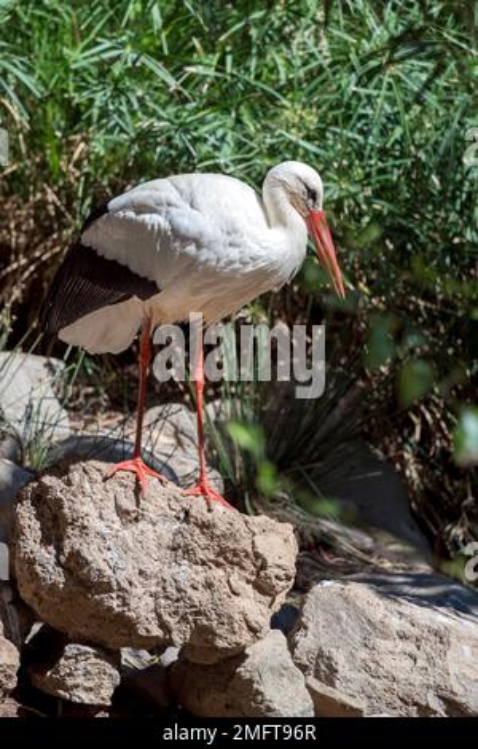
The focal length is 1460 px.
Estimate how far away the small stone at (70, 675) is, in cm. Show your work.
Edges: (31, 672), (112, 699)
Physical span ≈ 26.6 cm
Span in the image = √((112 − 31)² + (699 − 672)²) = 85 px
Depth = focal length × physical span ÷ span in the image = 1460 × 26.6 ÷ 85 = 456.9 cm
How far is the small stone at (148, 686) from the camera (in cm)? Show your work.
Edges: (156, 663), (156, 707)
Physical span ≈ 14.5 cm
Span in the image = 707 − 663 = 44 px
Depth = focal length × physical span ÷ span in the image = 1460 × 14.5 ÷ 44 = 481.1 cm
